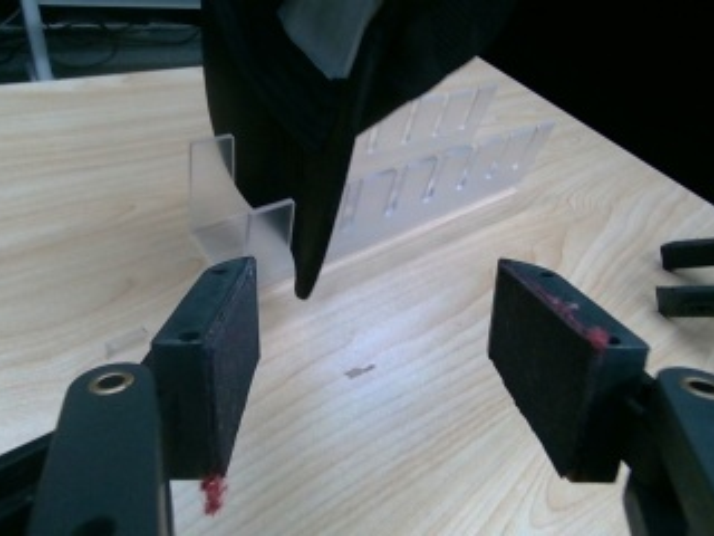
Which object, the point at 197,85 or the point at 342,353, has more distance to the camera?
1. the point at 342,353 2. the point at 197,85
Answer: 2
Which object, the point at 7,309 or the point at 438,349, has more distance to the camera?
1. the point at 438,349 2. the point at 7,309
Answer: 1
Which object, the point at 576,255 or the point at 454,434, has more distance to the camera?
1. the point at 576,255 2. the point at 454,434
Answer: 1
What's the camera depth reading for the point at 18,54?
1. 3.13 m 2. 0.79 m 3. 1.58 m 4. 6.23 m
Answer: 3
